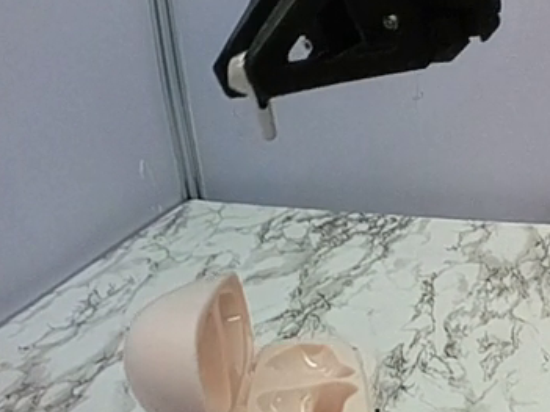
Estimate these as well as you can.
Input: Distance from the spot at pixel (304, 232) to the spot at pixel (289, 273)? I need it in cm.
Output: 12
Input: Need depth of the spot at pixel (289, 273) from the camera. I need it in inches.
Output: 27
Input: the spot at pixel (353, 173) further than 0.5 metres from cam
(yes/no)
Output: yes
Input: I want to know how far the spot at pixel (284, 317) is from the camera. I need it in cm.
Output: 59
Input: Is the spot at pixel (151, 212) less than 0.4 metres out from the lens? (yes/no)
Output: no
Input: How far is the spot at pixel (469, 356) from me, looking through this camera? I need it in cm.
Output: 48
